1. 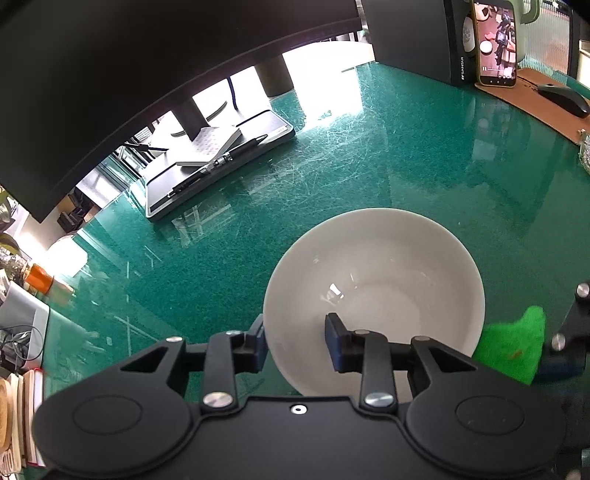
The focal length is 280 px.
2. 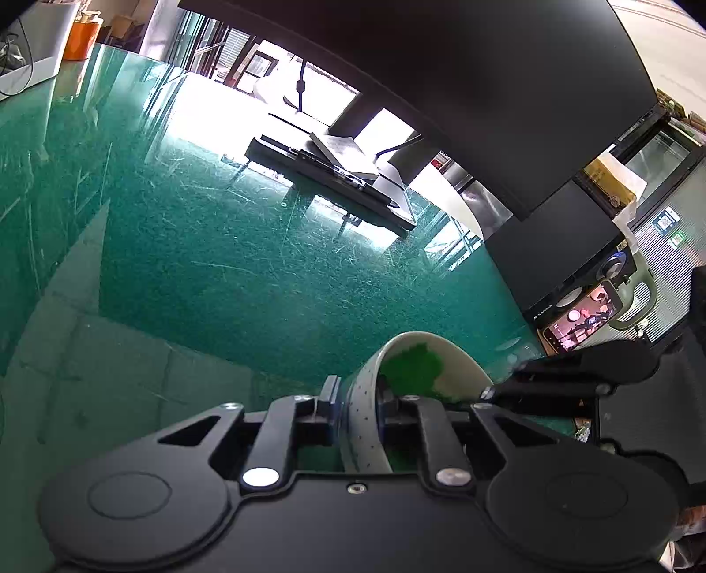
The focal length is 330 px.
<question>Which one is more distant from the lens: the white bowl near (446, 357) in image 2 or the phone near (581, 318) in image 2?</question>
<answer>the phone</answer>
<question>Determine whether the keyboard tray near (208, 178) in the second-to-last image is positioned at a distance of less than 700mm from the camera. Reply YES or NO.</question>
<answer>YES</answer>
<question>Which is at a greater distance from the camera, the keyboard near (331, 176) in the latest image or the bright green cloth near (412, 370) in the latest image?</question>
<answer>the keyboard</answer>
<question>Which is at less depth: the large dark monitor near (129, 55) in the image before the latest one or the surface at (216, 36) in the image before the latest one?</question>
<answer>the large dark monitor near (129, 55) in the image before the latest one</answer>
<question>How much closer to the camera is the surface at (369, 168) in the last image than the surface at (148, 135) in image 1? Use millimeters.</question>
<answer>1930mm</answer>
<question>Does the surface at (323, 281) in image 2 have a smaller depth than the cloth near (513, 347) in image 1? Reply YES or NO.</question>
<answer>NO</answer>
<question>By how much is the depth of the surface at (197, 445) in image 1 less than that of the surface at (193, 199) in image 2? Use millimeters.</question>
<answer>161mm</answer>
